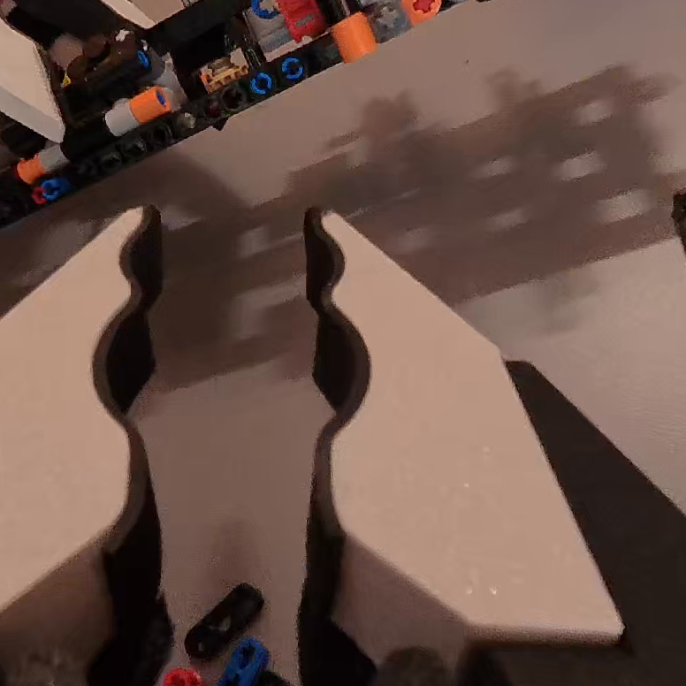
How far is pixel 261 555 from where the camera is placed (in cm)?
19.3

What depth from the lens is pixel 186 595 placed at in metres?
0.194

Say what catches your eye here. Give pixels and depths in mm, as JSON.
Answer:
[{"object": "desk", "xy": [674, 418], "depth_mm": 177}]

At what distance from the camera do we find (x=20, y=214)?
191 mm

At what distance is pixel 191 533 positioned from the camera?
202mm

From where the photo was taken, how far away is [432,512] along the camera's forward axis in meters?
0.077

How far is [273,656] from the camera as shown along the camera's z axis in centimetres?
18.1

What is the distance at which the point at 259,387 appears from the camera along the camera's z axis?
21.6cm

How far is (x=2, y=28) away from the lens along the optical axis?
0.173 metres
